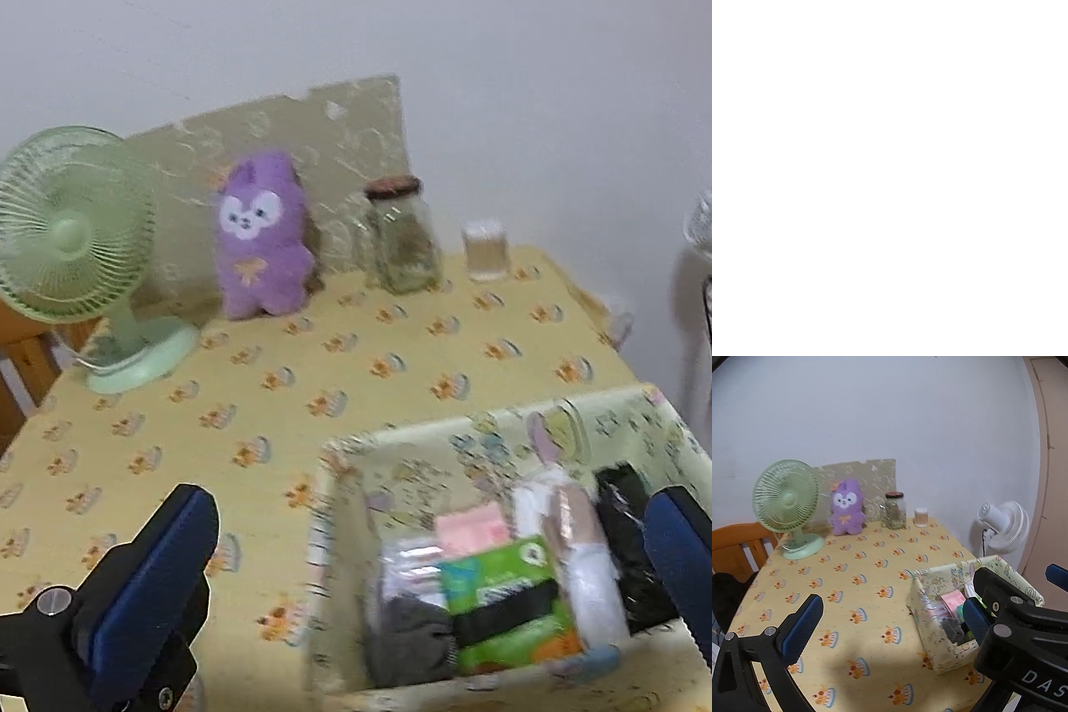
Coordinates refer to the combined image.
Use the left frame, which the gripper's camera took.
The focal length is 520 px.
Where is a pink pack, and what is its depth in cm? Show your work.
Pixel: (471, 530)
Endpoints: (438, 540), (507, 521)
Apparent size = sqrt((507 - 438)^2 + (540 - 521)^2) = 72 px
Physical size: about 4.0 cm
Distance = focal length * physical size / apparent size = 520 * 4.0 / 72 = 28.9 cm
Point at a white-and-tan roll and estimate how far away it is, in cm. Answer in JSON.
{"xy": [583, 551], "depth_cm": 21.9}
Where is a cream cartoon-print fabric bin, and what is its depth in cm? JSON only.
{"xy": [459, 709], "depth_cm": 15.3}
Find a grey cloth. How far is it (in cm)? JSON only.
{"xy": [407, 637], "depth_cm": 20.5}
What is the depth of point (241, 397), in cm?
51.4
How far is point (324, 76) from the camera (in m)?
0.637
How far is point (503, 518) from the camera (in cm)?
28.2
